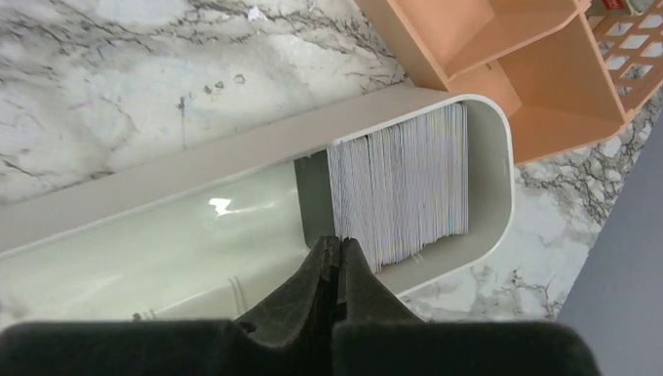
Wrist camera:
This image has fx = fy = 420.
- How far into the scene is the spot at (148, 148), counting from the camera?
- Around 25 centimeters.
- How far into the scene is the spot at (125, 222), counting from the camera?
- Around 25 centimeters.
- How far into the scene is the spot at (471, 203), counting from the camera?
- Around 26 centimeters.
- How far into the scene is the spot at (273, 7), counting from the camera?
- Around 24 centimeters.
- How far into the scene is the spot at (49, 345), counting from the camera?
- Around 3 centimeters.
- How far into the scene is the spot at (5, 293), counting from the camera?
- Around 24 centimeters.
